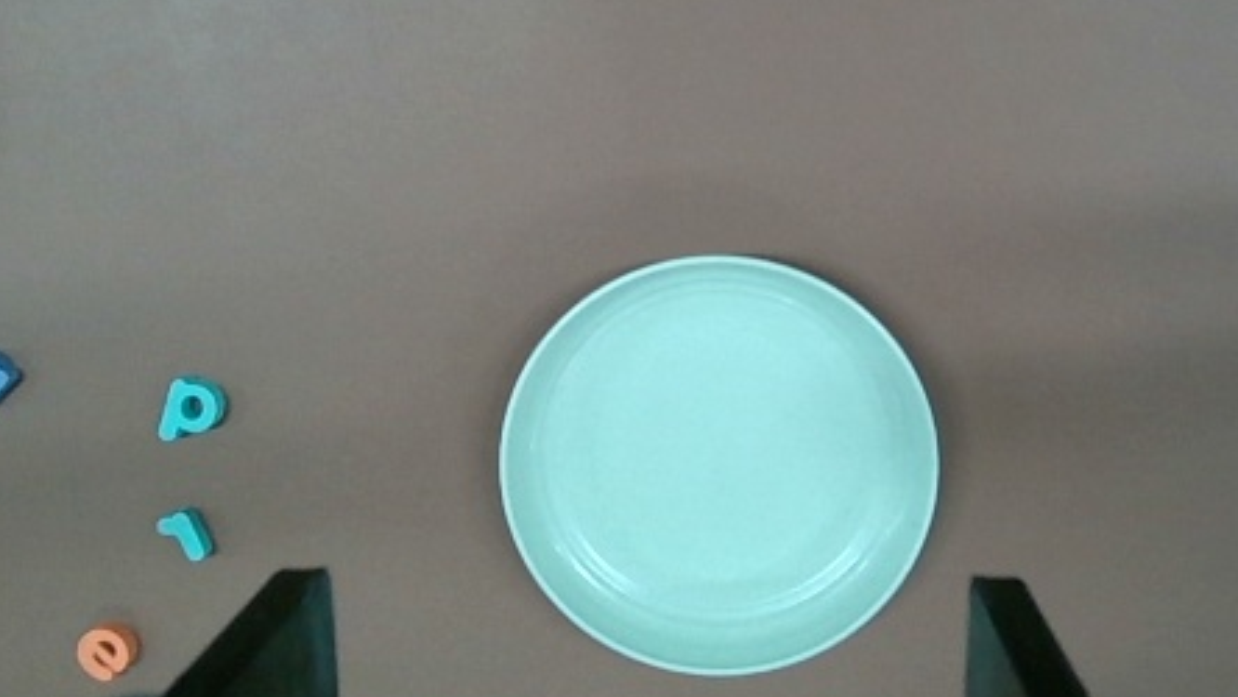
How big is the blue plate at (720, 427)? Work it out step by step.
Physical size ≈ 19.9 cm
Edge pixels: (500, 465), (938, 465)
Apparent size = 938 - 500 = 438 px
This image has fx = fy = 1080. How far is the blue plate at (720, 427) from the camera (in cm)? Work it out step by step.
Distance from the camera = focal length × physical size / apparent size = 1080 × 19.9 / 438 = 49.1 cm
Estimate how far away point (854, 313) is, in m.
0.484
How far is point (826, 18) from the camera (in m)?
0.485
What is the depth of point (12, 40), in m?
0.495
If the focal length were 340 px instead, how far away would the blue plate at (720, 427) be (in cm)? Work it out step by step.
Distance from the camera = focal length × physical size / apparent size = 340 × 19.9 / 438 = 15.4 cm
